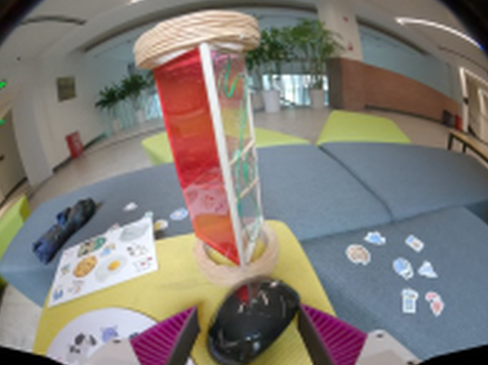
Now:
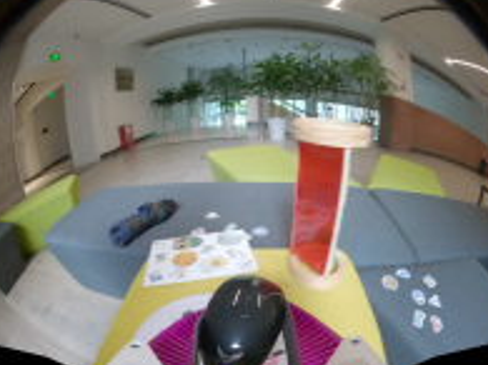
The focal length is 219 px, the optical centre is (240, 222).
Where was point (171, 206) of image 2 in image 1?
[89, 206]
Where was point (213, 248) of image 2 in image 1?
[114, 248]
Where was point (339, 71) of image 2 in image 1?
[279, 39]
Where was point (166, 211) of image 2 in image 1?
[83, 213]
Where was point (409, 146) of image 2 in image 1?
[363, 104]
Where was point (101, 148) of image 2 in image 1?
[52, 162]
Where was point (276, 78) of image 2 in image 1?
hidden
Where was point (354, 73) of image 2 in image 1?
[296, 40]
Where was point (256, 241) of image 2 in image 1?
[170, 228]
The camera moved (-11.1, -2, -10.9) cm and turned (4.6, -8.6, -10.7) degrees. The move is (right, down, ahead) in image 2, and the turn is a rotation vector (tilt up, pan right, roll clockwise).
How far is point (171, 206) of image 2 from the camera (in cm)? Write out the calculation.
Match in image 1: (89, 206)
Lens distortion: too large to triangulate
Depth ≈ 66.4 cm
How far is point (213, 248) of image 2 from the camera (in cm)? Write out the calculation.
Match in image 1: (114, 248)
Lens distortion: too large to triangulate
Depth ≈ 45.1 cm
